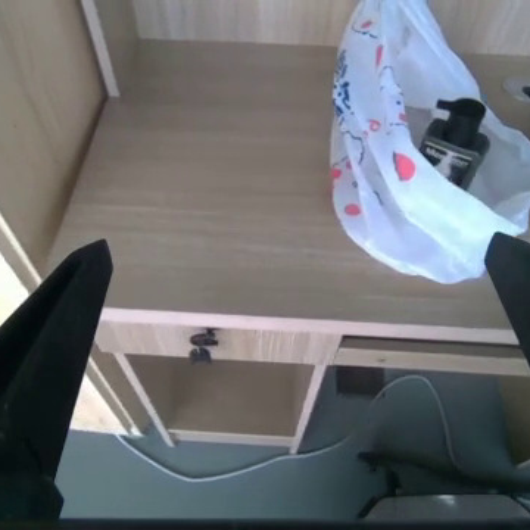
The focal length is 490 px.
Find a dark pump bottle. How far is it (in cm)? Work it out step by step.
Position in the image: (458, 136)
Edges: (427, 126), (487, 151)
Size in pixels = √((487 − 427)² + (151 − 126)²) = 65 px
Real size ≈ 6.0 cm
Distance = focal length × real size ÷ size in pixels = 490 × 6.0 ÷ 65 = 45.2 cm
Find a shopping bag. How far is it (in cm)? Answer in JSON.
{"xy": [407, 175], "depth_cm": 44.2}
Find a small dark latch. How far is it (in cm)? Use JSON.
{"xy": [205, 346], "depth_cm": 55.1}
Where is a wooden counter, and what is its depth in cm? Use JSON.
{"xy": [193, 206], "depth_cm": 53.7}
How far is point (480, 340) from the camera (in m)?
0.47
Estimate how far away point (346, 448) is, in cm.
105.0
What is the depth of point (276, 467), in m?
1.03
